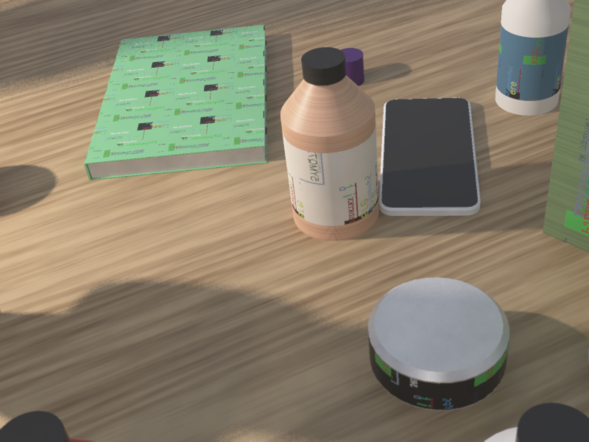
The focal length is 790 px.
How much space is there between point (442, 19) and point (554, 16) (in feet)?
0.74

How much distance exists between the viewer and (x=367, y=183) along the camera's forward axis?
57.5 centimetres

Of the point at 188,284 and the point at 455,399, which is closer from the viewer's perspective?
the point at 455,399

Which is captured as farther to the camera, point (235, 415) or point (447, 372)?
point (235, 415)

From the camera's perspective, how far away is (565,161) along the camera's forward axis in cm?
53.2

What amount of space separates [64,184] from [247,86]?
19.3cm

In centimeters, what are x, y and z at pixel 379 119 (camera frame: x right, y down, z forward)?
(7.7, -9.2, 71.7)

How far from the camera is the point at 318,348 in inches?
20.38

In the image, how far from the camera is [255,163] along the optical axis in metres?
0.68

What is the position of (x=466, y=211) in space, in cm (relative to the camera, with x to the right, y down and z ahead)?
(13.1, -0.8, 59.9)

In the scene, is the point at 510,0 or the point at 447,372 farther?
the point at 510,0

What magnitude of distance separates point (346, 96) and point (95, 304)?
0.23 meters

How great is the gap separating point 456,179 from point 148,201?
0.831ft

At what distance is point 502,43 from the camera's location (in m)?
0.68

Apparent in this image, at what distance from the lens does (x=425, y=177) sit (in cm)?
63.2

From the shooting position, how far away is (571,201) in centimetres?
54.6

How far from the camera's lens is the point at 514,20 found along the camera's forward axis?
25.65 inches
